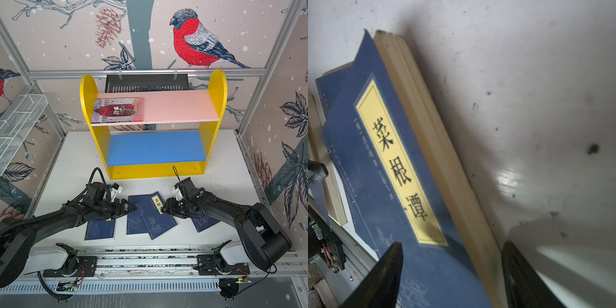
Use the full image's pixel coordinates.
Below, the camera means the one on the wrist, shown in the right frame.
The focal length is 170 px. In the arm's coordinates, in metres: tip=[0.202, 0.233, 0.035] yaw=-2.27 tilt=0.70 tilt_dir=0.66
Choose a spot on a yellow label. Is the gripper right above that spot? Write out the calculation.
Yellow label: at (399, 171)
Going straight down, the gripper lands at: (450, 250)
Gap right in the image ≈ -0.035 m
Gap up in the image ≈ 0.035 m
Image right, in the arm's axes = (cos(yaw), sin(yaw)) = (cos(-2.27), sin(-2.27)) = (-0.644, -0.765)
Image up, in the arm's axes = (-sin(yaw), cos(yaw)) = (0.765, -0.644)
Move = gap right * image right + gap up * image up = -0.035 * (-0.644, -0.765) + 0.035 * (0.765, -0.644) = (0.049, 0.004) m
Target = tip + move = (0.202, 0.233) + (0.049, 0.004) = (0.251, 0.237) m
Distance to move = sqrt(0.049^2 + 0.004^2) = 0.049 m
Lined up (within 0.02 m)? 0.049 >= 0.02, so no
